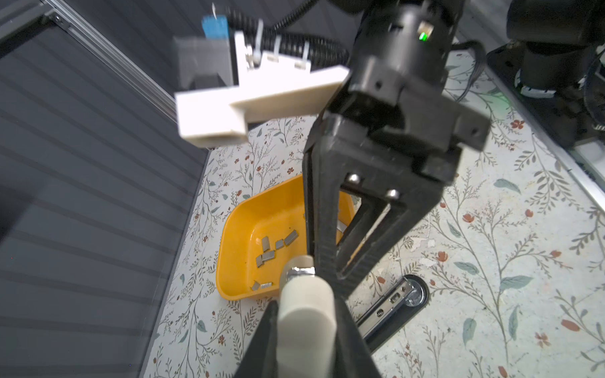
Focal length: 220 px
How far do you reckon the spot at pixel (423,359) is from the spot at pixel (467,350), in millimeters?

Around 44 millimeters

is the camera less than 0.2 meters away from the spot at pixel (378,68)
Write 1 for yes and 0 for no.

1

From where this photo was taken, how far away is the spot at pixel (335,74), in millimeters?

Around 107 millimeters

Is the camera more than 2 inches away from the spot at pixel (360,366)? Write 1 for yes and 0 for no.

1

